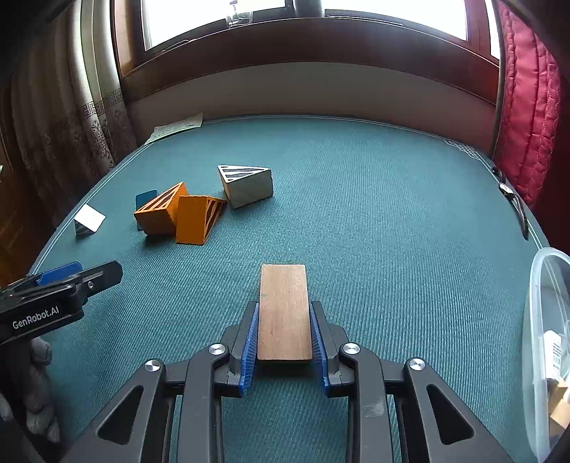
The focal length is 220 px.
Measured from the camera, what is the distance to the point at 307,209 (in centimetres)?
19.2

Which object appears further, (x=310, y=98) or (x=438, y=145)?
(x=310, y=98)

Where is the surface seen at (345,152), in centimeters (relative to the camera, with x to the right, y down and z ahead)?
(7.8, -12.9, 26.3)

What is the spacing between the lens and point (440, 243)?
6.13 inches

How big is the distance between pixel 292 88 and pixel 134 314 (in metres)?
0.494

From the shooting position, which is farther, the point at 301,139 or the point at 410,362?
the point at 301,139

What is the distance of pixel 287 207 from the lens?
19.6cm

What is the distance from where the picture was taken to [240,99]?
42.5 centimetres

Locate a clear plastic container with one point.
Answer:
(545,321)

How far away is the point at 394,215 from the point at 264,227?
4.61 inches

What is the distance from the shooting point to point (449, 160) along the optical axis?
25.7cm

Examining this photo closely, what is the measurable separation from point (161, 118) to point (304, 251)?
25.28 inches

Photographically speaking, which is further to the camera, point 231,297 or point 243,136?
point 243,136

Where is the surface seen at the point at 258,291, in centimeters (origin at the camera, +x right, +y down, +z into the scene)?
(-1.9, 2.7, 14.2)

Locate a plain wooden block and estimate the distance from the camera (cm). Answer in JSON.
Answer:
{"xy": [284, 313], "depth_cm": 11.3}

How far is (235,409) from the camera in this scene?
9.4cm

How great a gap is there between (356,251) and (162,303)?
148mm

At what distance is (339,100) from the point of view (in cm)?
38.2

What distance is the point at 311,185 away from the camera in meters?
0.217
